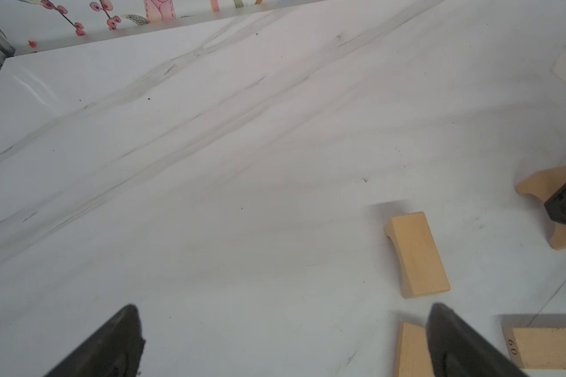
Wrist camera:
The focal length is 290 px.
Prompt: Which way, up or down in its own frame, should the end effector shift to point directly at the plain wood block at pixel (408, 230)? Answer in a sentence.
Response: For pointing at the plain wood block at pixel (408, 230), the required vertical shift in the gripper's own frame is down.

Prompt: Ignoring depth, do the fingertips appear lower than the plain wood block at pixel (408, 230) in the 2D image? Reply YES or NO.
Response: YES.

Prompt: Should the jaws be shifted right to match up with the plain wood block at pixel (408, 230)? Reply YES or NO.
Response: YES

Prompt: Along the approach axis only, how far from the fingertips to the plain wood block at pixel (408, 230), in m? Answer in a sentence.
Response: Along where the gripper points, the separation between its tips and the plain wood block at pixel (408, 230) is 0.132 meters.

